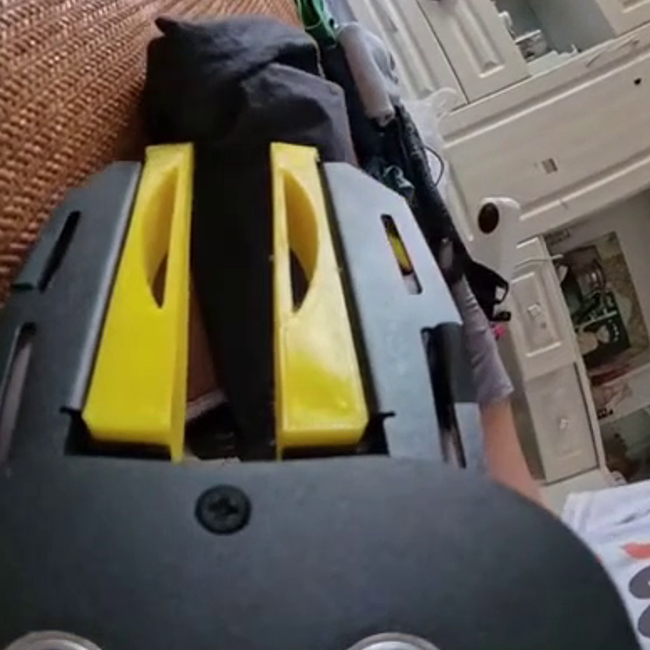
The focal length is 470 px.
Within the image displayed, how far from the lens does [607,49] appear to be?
67.82 inches

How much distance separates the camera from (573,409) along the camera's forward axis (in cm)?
208.9

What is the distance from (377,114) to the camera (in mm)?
1085

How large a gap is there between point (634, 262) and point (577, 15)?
1468 millimetres

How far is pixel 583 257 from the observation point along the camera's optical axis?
102.16 inches

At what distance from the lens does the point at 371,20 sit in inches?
77.83

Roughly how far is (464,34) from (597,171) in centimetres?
87.3

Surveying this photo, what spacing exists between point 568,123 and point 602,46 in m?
0.418

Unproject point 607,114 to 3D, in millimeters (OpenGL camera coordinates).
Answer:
(1290, 790, -1779)

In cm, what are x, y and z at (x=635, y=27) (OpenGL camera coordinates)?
(153.9, 118.0, -167.4)

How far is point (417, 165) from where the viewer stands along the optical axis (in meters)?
1.214

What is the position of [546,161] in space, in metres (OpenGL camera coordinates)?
(0.986, 0.625, -1.881)

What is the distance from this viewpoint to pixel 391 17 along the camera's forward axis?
77.03 inches

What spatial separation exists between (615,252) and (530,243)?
111.2 cm

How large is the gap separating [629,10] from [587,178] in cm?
84.8

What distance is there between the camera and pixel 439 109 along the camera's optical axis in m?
1.865

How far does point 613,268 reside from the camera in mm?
2629
